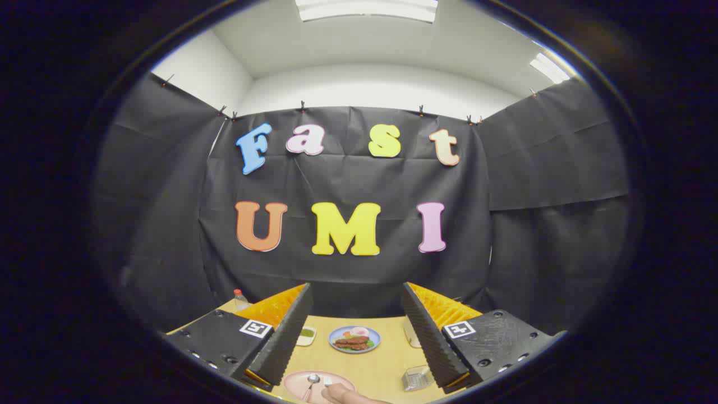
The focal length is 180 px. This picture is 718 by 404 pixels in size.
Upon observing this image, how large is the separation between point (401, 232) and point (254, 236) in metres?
0.78

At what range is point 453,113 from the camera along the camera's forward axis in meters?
1.06

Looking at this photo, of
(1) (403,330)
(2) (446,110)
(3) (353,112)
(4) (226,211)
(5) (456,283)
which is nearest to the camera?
(1) (403,330)

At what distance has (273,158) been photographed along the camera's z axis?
2.865ft

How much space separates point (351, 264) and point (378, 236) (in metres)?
0.21

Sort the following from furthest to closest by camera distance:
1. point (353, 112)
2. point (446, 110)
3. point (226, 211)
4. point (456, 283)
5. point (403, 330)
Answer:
point (446, 110)
point (353, 112)
point (456, 283)
point (226, 211)
point (403, 330)

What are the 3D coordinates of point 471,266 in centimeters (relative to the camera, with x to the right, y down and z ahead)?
(63.4, 41.4, 87.0)

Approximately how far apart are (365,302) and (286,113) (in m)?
1.34

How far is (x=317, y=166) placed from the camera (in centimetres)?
88.6

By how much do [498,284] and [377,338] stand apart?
0.77 metres

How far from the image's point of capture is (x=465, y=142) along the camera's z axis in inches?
39.12

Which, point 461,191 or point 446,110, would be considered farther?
point 446,110

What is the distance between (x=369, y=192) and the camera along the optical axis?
0.90 metres

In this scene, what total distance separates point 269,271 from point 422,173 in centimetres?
103.2

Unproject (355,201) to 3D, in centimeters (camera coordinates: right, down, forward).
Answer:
(-4.0, -1.9, 88.8)

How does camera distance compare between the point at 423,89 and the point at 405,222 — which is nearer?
the point at 405,222

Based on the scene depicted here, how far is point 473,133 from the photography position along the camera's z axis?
1004 millimetres

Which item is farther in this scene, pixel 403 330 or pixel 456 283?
pixel 456 283

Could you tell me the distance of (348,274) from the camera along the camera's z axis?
2.773 feet

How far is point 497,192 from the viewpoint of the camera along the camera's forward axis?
0.86 m

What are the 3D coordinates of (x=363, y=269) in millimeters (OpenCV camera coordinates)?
(-2, 367, 855)

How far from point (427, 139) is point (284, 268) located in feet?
3.82

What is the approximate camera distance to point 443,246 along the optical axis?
2.960 feet
